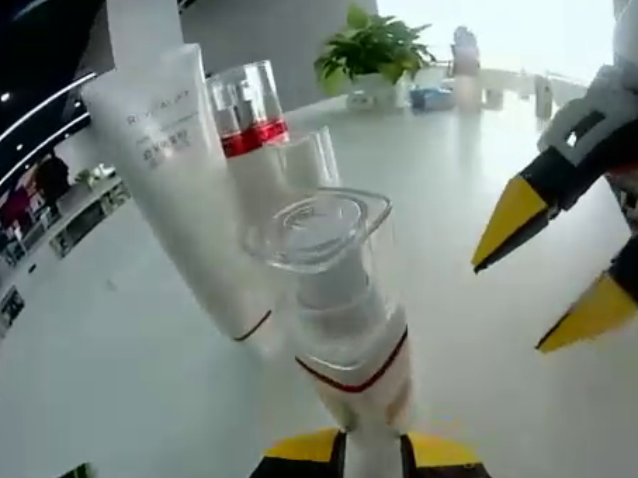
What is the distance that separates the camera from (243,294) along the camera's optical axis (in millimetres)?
159

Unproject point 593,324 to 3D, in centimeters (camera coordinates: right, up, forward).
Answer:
(10.5, -2.8, 7.4)

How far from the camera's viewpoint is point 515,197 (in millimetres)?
108

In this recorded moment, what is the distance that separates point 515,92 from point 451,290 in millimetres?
978

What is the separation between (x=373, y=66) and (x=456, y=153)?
57.2 centimetres

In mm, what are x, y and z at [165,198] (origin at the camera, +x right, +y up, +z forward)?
(-68, 20, 118)

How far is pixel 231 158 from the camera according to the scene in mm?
157

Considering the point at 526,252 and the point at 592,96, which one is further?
the point at 526,252

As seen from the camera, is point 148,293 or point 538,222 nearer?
point 538,222

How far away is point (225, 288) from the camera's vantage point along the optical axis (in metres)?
0.150

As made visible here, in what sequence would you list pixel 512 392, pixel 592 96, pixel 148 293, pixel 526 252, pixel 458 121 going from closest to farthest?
pixel 592 96 → pixel 512 392 → pixel 526 252 → pixel 148 293 → pixel 458 121

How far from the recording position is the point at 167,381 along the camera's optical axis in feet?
0.612

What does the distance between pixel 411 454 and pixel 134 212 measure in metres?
0.758

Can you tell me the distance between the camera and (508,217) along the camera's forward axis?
0.111 meters

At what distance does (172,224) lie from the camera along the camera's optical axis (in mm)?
124

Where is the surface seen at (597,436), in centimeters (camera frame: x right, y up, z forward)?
(14.0, -9.5, 7.4)

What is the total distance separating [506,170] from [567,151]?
29.0cm

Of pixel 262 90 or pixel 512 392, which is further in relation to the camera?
pixel 262 90

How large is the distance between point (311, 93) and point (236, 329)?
260.9 cm

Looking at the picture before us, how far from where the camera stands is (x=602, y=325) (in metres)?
0.071

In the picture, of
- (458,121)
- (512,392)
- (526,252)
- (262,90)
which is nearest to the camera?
(512,392)

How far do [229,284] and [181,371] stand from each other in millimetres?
101

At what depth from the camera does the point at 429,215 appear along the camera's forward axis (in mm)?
278
